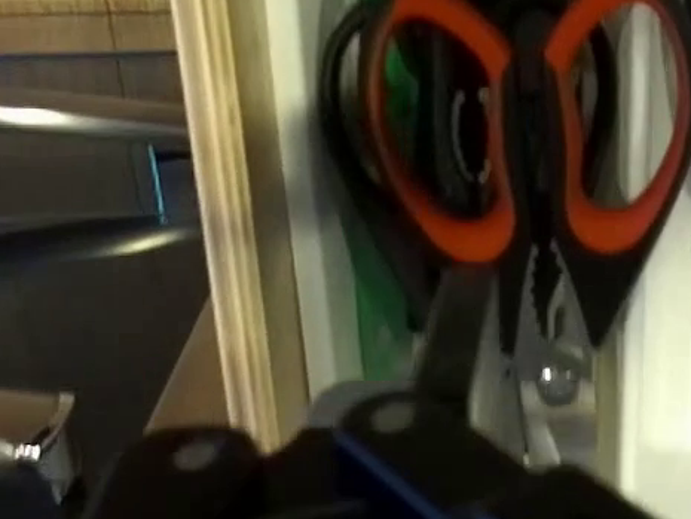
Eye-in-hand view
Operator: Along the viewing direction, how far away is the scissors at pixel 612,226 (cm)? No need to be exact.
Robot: Roughly 29 cm.
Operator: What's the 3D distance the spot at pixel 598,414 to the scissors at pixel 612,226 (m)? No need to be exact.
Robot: Roughly 0.07 m.
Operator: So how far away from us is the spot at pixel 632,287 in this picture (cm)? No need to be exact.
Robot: Roughly 30 cm.
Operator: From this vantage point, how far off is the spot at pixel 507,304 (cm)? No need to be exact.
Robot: Roughly 31 cm.
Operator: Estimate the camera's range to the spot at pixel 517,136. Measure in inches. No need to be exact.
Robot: Roughly 11 in.
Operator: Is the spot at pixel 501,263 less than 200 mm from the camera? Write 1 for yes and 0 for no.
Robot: 0
